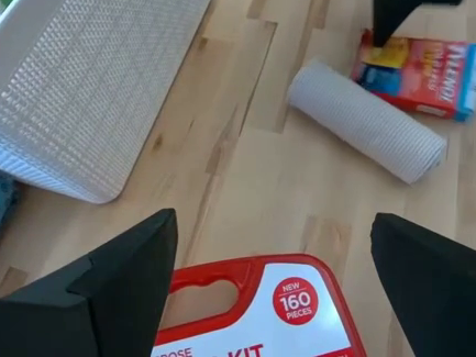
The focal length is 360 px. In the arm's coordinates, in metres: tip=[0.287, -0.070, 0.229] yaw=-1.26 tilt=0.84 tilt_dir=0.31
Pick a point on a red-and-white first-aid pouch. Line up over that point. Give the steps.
Red-and-white first-aid pouch: at (288, 319)
Where the gripper would land: (258, 297)
Error right in the picture ≈ 0.019 m
Error up in the picture ≈ -0.015 m
Picture right, in the arm's axes = (cos(yaw), sin(yaw)) = (cos(-1.26), sin(-1.26)) = (0.306, -0.952)
Picture up, in the arm's axes = (-sin(yaw), cos(yaw)) = (0.952, 0.306)
Move = error right × picture right + error up × picture up = 0.019 × (0.306, -0.952) + (-0.015) × (0.952, 0.306) = (-0.008, -0.023) m
Target = tip + move = (0.287, -0.070) + (-0.008, -0.023) = (0.279, -0.093) m
Distance to move = √((-0.008)² + (-0.023)²) = 0.024 m
Lined up before the move (within 0.02 m)? 0.024 ≥ 0.02, so no
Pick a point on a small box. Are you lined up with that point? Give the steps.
Small box: at (425, 75)
Where the gripper would land: (258, 297)
Error right in the picture ≈ 0.186 m
Error up in the picture ≈ 0.229 m
Picture right, in the arm's axes = (cos(yaw), sin(yaw)) = (cos(-1.26), sin(-1.26)) = (0.306, -0.952)
Picture up, in the arm's axes = (-sin(yaw), cos(yaw)) = (0.952, 0.306)
Move = error right × picture right + error up × picture up = 0.186 × (0.306, -0.952) + 0.229 × (0.952, 0.306) = (0.275, -0.107) m
Target = tip + move = (0.287, -0.070) + (0.275, -0.107) = (0.562, -0.177) m
Distance to move = √(0.275² + (-0.107)²) = 0.295 m
Lined up (within 0.02 m)? 0.295 ≥ 0.02, so no
